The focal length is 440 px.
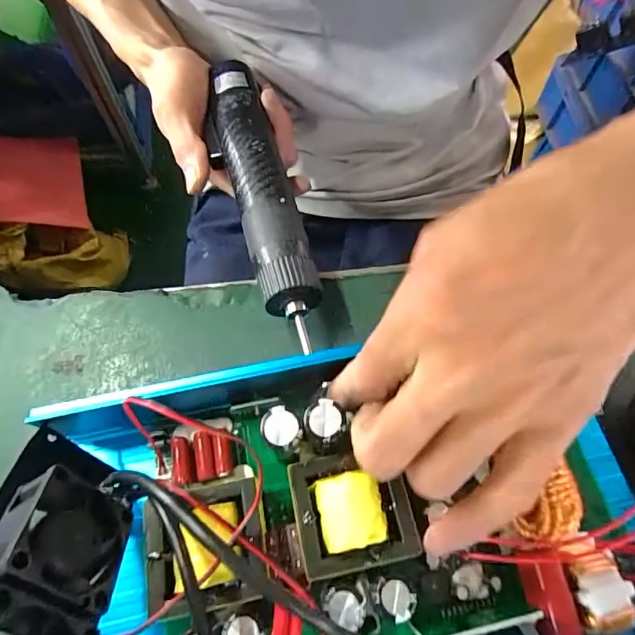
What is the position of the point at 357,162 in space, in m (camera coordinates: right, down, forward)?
(0.036, -0.138, 0.393)

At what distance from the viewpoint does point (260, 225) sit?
9.73 inches

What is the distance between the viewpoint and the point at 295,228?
9.82 inches

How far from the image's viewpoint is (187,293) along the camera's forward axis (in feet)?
0.895

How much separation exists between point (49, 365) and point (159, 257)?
38.16 inches

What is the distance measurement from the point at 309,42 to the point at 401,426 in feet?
1.043

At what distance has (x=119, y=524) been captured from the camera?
17.1cm

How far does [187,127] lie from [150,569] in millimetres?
246

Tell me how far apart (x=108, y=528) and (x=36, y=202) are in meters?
1.170

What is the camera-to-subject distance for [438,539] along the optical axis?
6.40 inches

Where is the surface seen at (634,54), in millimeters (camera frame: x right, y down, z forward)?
(466, -388, 650)

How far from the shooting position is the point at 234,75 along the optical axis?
11.72 inches

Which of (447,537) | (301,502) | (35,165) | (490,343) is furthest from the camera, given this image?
(35,165)

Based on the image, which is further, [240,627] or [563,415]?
[240,627]

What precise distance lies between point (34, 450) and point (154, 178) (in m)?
1.098

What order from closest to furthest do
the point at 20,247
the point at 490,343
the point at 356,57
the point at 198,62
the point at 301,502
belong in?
1. the point at 490,343
2. the point at 301,502
3. the point at 198,62
4. the point at 356,57
5. the point at 20,247

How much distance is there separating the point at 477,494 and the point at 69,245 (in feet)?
3.756

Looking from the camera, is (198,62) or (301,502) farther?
(198,62)

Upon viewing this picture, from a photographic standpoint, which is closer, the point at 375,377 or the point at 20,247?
the point at 375,377

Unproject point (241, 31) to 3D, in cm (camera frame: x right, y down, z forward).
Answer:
(-6.0, -22.6, 34.9)

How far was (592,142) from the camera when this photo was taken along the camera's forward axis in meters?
0.144

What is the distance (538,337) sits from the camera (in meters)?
0.132

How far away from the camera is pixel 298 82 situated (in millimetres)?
362
